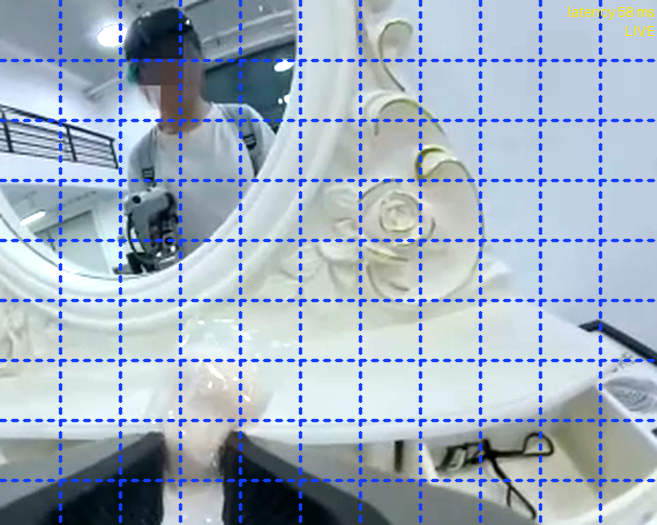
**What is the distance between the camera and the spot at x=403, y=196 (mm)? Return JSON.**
{"answer_mm": 270}

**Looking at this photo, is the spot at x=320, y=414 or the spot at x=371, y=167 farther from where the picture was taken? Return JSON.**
{"answer": "spot at x=371, y=167"}

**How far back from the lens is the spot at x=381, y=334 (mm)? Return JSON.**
{"answer_mm": 294}

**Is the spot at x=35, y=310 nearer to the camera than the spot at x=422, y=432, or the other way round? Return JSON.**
{"answer": "spot at x=422, y=432"}

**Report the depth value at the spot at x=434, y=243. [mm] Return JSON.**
{"answer_mm": 299}

